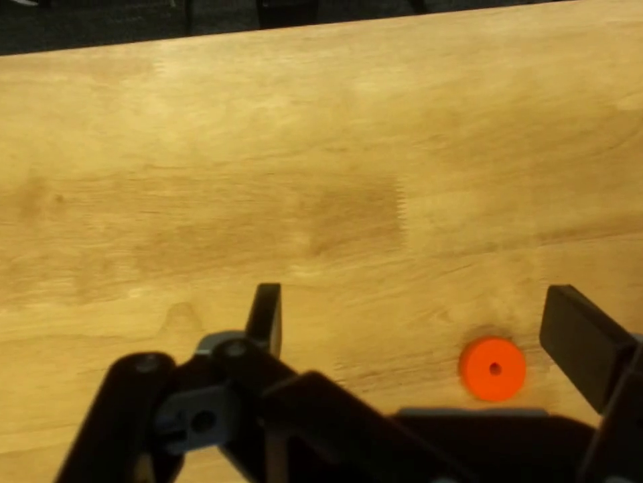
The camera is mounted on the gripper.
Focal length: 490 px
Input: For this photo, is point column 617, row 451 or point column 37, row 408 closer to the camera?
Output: point column 617, row 451
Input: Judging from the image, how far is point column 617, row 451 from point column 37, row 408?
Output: approx. 29.8 cm
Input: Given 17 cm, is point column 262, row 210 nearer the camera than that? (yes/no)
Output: no
